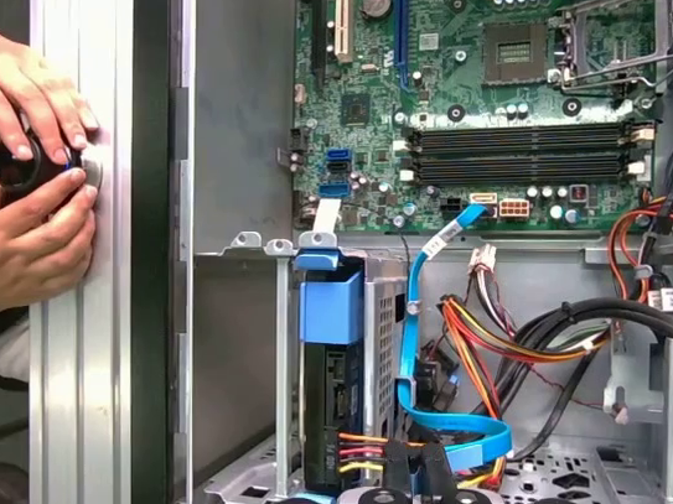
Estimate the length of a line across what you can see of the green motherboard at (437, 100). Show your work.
Physical size ≈ 24.1 cm
Edges: (295, 100), (653, 100)
Size in pixels = 653 - 295 = 358 px
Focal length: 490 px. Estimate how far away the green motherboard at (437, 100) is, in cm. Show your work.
Distance from the camera = focal length × physical size / size in pixels = 490 × 24.1 / 358 = 33.0 cm
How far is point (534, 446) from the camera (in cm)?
32.2
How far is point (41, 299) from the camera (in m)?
0.424
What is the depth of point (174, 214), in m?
0.214
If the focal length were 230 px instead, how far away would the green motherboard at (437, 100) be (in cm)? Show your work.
Distance from the camera = focal length × physical size / size in pixels = 230 × 24.1 / 358 = 15.5 cm
